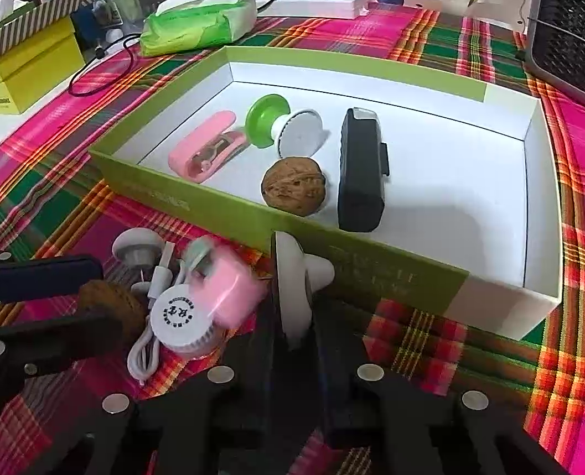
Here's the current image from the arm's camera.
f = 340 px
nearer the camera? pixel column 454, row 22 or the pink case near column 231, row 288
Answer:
the pink case near column 231, row 288
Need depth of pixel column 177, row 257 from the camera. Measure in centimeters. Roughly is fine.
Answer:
I'd estimate 16 cm.
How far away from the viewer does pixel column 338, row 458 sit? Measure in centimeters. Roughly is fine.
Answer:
Estimated at 10 cm.
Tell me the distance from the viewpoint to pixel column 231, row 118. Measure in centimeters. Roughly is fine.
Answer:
Close to 19 cm.
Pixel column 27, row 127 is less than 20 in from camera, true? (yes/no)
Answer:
yes
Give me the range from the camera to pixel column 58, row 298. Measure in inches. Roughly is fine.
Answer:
I'd estimate 6 in.
